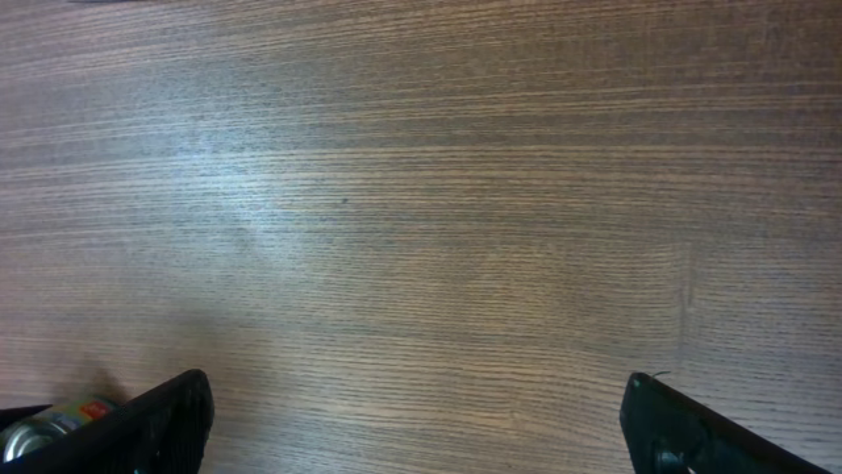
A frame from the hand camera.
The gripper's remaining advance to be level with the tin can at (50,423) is 0.103 m.
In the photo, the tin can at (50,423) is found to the left of the gripper.
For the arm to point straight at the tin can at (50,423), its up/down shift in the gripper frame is 0.128 m down.
